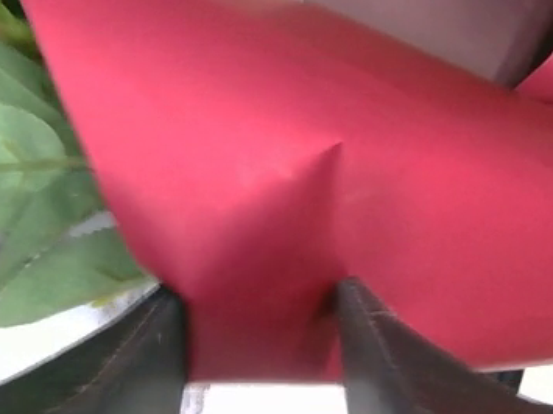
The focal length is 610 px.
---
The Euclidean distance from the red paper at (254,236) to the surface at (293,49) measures 5 cm.
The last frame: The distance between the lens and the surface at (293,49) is 15 cm.
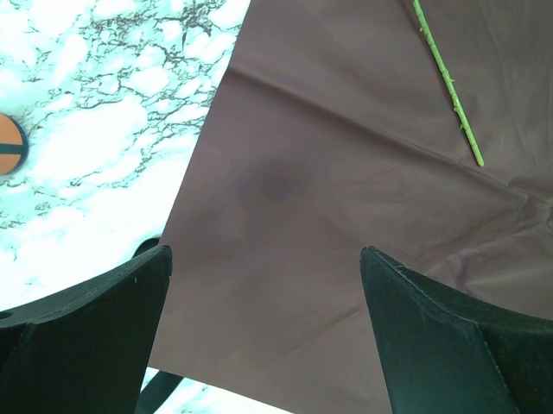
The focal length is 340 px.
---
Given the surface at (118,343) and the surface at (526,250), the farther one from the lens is the surface at (526,250).
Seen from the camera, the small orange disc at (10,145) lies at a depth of 27 cm.
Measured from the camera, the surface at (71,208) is 31 cm away.
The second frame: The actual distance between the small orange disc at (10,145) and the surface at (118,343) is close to 26 cm.
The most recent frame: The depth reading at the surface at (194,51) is 30 cm.
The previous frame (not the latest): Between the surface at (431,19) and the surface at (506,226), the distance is 11 cm.
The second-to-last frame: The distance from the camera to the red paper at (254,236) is 14 cm.
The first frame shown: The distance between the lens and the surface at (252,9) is 15 cm.
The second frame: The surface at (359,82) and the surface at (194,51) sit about 15 cm from each other.
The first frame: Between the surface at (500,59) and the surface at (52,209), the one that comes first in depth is the surface at (52,209).
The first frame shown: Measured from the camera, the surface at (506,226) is 17 cm away.
